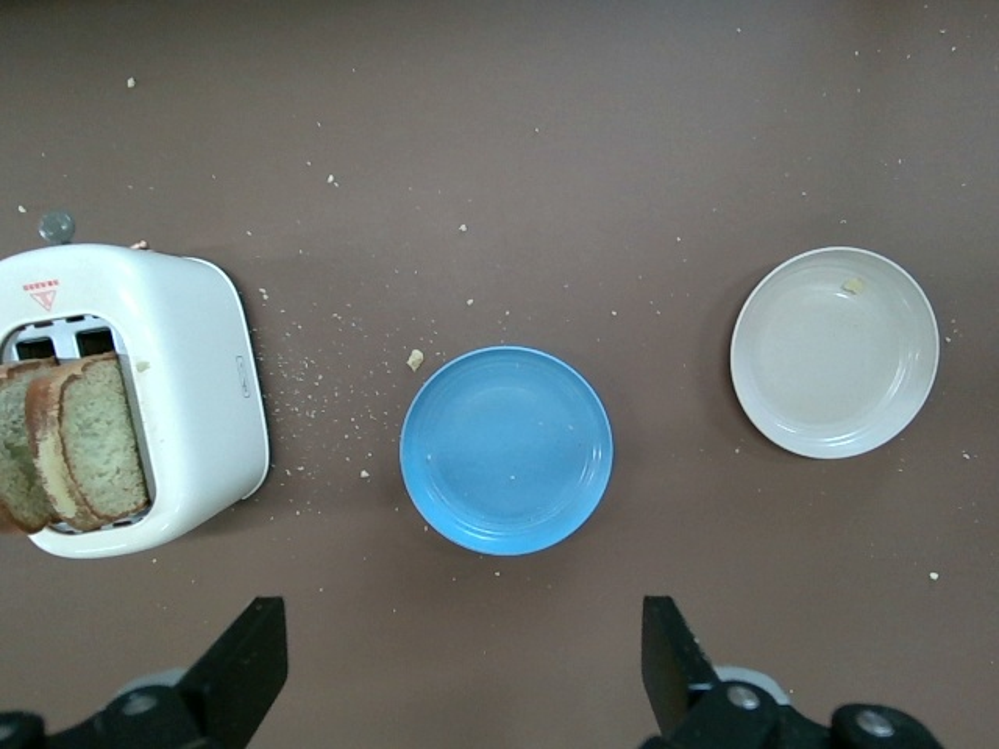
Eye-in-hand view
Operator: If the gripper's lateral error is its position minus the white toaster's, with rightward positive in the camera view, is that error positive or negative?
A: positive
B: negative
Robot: A
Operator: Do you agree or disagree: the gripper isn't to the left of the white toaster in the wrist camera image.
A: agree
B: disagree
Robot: A
